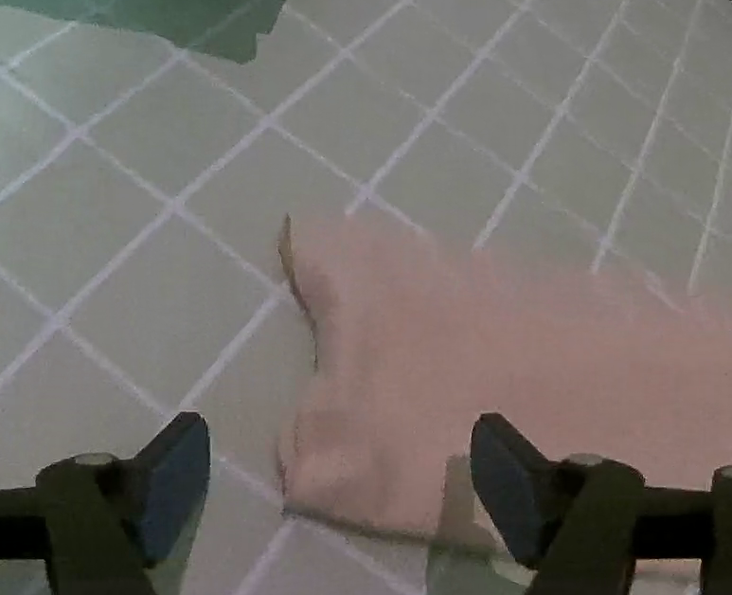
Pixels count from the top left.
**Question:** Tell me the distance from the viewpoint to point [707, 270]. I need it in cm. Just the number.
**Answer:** 24.3

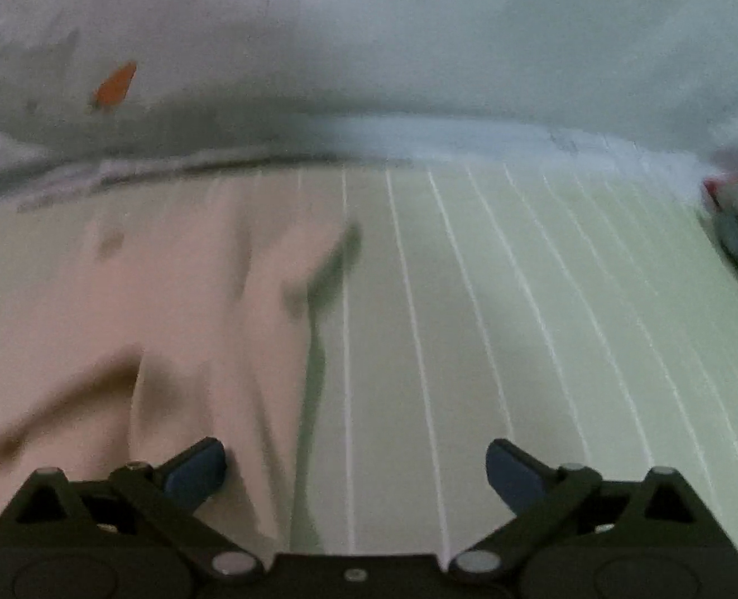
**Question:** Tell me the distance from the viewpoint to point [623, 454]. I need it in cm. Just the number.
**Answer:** 16.3

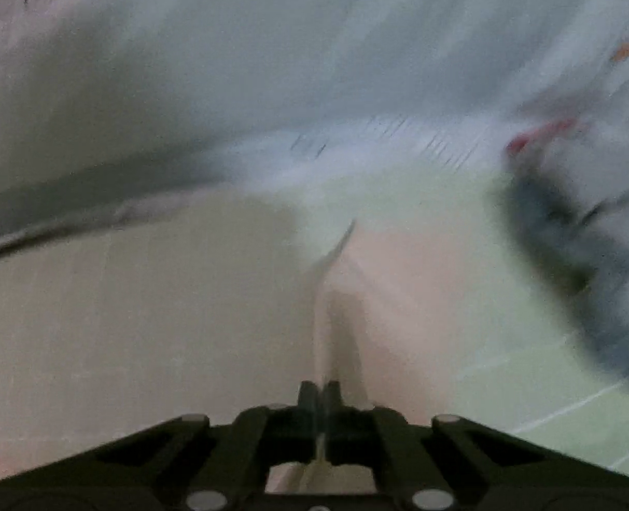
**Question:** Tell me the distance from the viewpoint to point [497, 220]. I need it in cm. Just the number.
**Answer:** 31.5

